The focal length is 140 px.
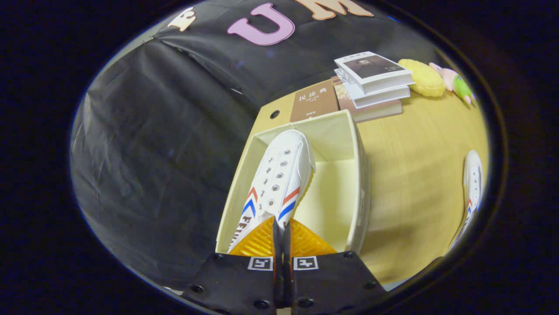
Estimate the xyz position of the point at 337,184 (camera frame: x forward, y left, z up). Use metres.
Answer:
(0.286, -0.116, -0.051)

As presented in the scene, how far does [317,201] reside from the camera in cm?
29.9

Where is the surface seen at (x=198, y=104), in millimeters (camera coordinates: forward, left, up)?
(663, 484, 388)

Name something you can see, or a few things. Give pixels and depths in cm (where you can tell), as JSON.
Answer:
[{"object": "yellow plush toy", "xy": [423, 78]}, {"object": "white canvas shoe", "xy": [279, 175], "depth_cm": 15.6}, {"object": "open cream storage box", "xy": [358, 175], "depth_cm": 12.8}]

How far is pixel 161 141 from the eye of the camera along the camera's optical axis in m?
0.506

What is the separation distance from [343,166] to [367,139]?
105 millimetres

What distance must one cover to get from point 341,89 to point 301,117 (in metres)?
0.180

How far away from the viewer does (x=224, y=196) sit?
752 mm

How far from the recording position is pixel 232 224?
0.235 meters

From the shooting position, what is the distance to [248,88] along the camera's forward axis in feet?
2.577

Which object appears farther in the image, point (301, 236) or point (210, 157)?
point (210, 157)

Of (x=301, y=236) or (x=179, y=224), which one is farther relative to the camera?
(x=179, y=224)

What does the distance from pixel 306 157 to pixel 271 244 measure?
4.42 inches

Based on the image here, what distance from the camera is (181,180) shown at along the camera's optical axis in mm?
580

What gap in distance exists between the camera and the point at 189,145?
0.627 meters

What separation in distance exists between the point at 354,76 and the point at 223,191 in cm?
83.6

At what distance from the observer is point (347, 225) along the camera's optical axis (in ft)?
0.763

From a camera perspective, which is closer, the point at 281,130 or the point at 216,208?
the point at 281,130
